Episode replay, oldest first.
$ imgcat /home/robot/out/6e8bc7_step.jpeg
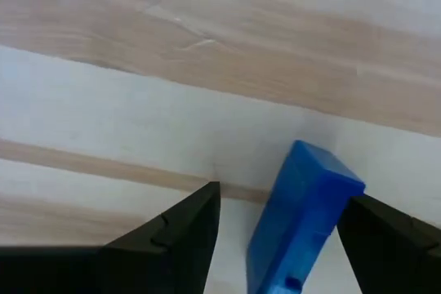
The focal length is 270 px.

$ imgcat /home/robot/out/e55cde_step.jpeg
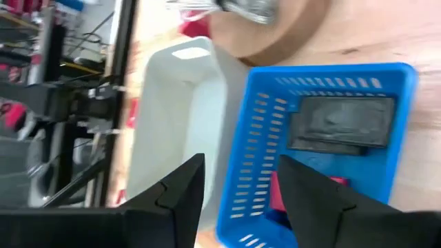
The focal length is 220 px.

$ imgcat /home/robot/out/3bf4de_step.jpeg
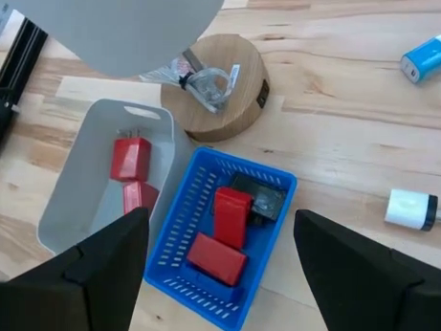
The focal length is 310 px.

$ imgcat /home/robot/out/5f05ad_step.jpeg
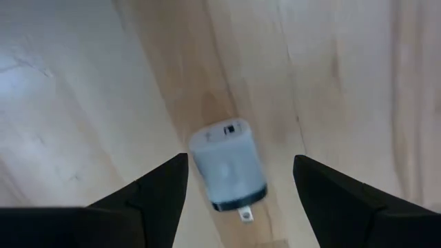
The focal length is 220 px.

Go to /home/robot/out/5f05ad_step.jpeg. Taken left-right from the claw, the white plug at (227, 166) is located 7 millimetres left.
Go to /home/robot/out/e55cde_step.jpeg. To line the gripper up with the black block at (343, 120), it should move 77 millimetres right and 2 millimetres up.
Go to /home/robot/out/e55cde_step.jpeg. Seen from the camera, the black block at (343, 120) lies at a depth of 160 millimetres.
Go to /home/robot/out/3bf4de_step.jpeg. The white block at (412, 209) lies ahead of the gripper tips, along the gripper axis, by 138 millimetres.
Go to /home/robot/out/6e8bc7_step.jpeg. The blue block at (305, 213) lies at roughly 86 millimetres from the camera.
